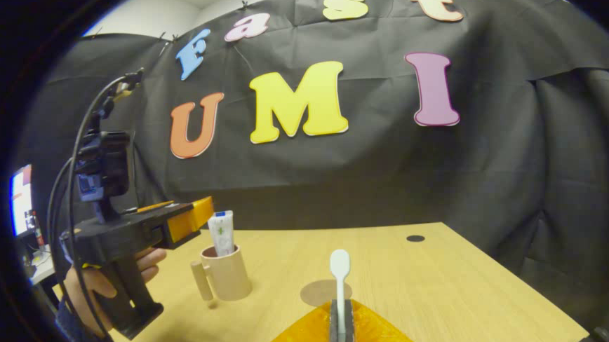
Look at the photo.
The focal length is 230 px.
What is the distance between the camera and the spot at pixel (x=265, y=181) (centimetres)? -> 79.2 centimetres.
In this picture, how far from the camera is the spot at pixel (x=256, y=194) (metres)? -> 0.801 metres.
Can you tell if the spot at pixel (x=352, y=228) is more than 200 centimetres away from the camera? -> No.
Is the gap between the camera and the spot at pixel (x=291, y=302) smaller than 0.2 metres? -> No.
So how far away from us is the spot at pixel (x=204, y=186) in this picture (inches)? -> 33.9 inches.
